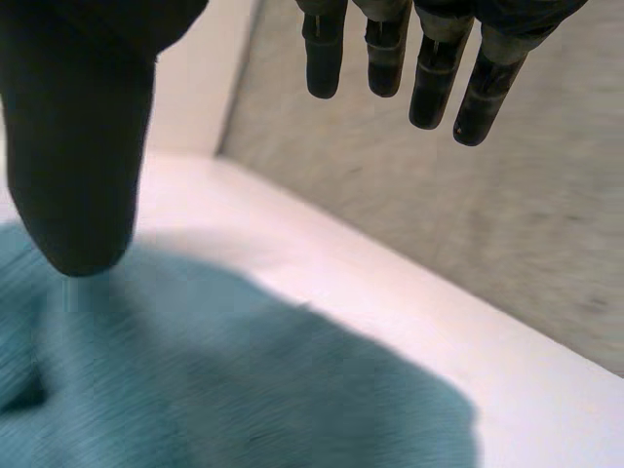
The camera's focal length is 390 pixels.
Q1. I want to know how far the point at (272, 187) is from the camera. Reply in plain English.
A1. It's 808 mm away.

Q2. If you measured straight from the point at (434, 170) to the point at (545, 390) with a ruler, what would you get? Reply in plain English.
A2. They're about 352 mm apart.

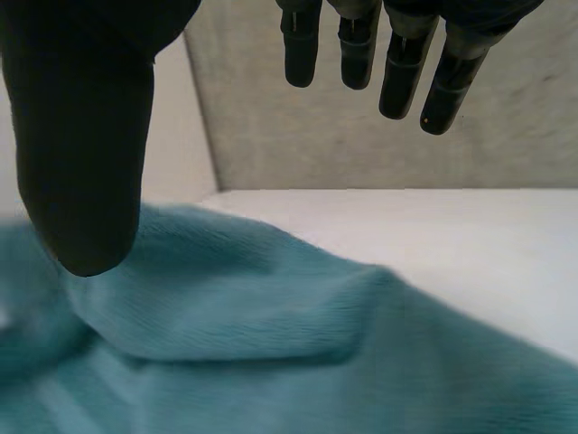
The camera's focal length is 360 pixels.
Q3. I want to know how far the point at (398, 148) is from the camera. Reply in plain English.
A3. It's 665 mm away.

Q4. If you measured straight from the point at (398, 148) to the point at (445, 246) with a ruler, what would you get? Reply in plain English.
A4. They're about 275 mm apart.

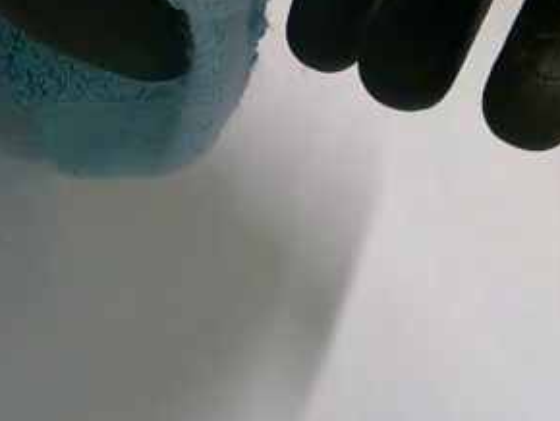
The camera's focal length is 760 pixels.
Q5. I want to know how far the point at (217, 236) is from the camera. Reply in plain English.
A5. It's 207 mm away.

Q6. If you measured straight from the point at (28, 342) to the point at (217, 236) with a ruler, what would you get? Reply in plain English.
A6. They're about 64 mm apart.

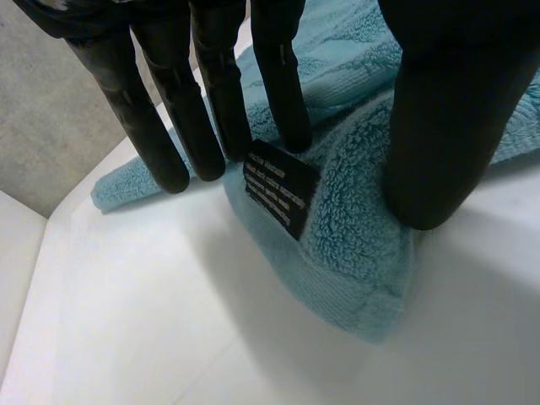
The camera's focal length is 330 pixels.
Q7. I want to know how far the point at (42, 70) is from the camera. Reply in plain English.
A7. It's 505 mm away.

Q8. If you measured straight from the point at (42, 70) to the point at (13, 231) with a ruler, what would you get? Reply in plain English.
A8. They're about 250 mm apart.

